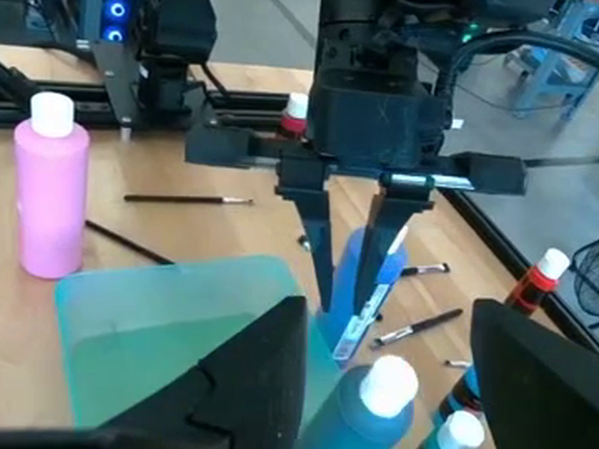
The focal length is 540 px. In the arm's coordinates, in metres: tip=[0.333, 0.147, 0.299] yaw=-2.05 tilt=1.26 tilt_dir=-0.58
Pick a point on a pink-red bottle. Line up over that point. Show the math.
Pink-red bottle: pixel (50, 135)
Where the gripper would land: below the picture
Gap right in the picture ≈ -0.183 m
Gap up in the picture ≈ 0.271 m
Picture right, in the arm's axes = (cos(yaw), sin(yaw)) = (cos(-2.05), sin(-2.05)) = (-0.461, -0.887)
Picture up, in the arm's axes = (-sin(yaw), cos(yaw)) = (0.887, -0.461)
Move = gap right × picture right + gap up × picture up = -0.183 × (-0.461, -0.887) + 0.271 × (0.887, -0.461) = (0.325, 0.037) m
Goal = tip + move = (0.333, 0.147) + (0.325, 0.037) = (0.658, 0.184) m
Length of the move = √(0.325² + 0.037²) = 0.327 m
Lined up already (within 0.02 m)? 0.327 ≥ 0.02, so no
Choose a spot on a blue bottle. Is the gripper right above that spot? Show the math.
Blue bottle: pixel (360, 423)
Where the gripper would land: below the picture
Gap right in the picture ≈ 0.054 m
Gap up in the picture ≈ 0.095 m
Picture right, in the arm's axes = (cos(yaw), sin(yaw)) = (cos(-2.05), sin(-2.05)) = (-0.461, -0.887)
Picture up, in the arm's axes = (-sin(yaw), cos(yaw)) = (0.887, -0.461)
Move = gap right × picture right + gap up × picture up = 0.054 × (-0.461, -0.887) + 0.095 × (0.887, -0.461) = (0.059, -0.092) m
Goal = tip + move = (0.333, 0.147) + (0.059, -0.092) = (0.392, 0.055) m
Length of the move = √(0.059² + (-0.092)²) = 0.109 m
Lined up (within 0.02 m)? 0.109 ≥ 0.02, so no
